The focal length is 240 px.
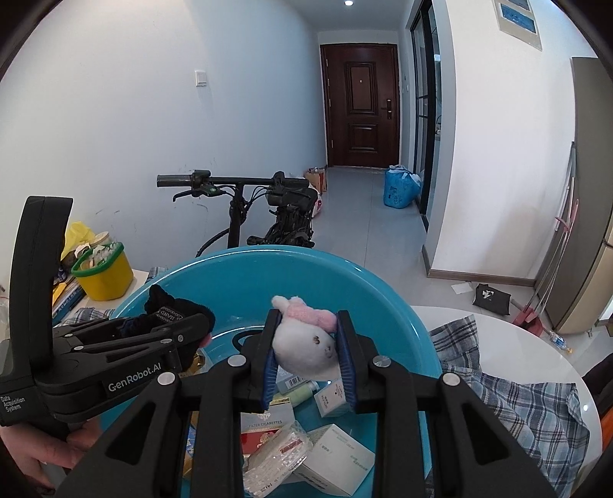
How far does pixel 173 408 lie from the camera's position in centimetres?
5.4

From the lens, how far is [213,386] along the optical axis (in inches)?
2.52

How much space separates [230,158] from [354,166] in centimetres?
291.7

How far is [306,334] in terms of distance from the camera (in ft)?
0.311

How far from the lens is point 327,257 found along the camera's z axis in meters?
0.278

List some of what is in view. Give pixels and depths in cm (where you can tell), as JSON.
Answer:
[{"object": "red box", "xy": [264, 435]}, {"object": "white round table", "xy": [536, 341]}, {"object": "plaid cloth", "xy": [517, 394]}, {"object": "white plush toy", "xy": [304, 346], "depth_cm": 9.1}]

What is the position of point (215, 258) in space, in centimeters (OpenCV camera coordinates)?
(-11.8, 0.4, 29.5)

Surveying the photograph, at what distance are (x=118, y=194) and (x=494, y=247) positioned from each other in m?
1.983

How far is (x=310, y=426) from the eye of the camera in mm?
195

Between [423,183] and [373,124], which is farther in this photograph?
[373,124]

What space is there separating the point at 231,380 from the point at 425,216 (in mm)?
2431

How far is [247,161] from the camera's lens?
147.5 cm

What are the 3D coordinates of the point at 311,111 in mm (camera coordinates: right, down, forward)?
(84, -1883, 2669)

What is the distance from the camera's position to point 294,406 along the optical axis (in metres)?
0.210

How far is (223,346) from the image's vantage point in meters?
0.279

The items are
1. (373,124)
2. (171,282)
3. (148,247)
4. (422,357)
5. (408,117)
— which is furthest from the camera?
(373,124)

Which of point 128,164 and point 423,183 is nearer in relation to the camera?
point 128,164

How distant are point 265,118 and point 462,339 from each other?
1.873m
